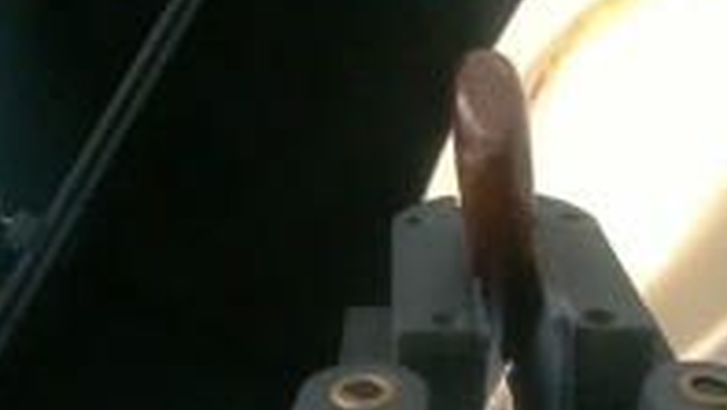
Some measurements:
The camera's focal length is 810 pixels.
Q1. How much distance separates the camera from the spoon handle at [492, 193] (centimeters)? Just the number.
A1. 8.8

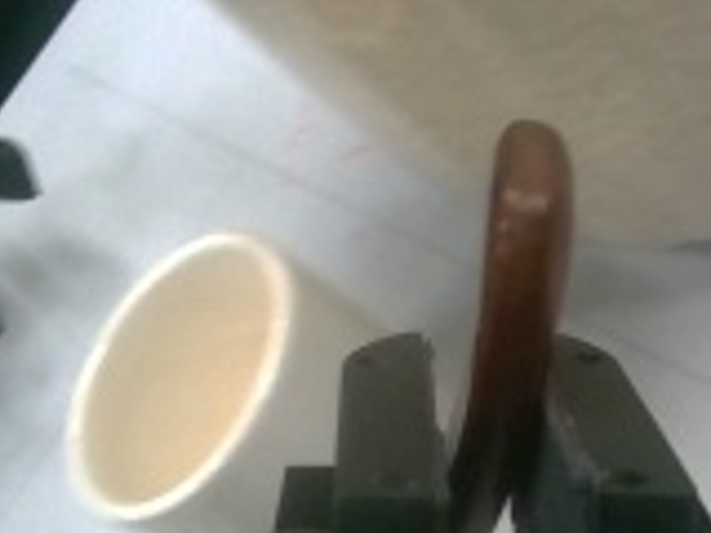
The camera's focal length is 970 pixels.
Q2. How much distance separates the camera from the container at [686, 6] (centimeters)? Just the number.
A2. 13.5

